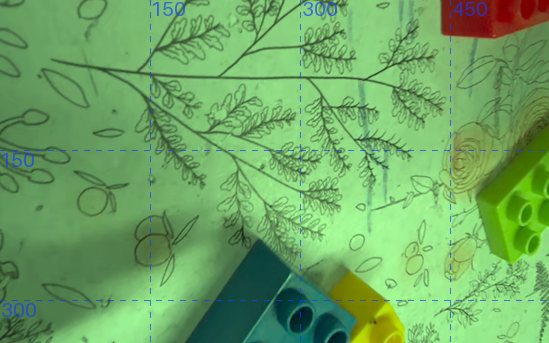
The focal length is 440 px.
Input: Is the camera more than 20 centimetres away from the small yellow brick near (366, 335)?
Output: No.
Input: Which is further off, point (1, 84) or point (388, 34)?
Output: point (388, 34)
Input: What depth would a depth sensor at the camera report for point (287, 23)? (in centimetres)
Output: 11.7
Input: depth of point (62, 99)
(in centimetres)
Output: 9.4
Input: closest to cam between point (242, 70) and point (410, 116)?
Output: point (242, 70)
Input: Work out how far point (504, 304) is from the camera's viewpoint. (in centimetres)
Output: 21.1
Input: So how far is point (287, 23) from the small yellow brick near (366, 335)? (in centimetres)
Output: 8.8
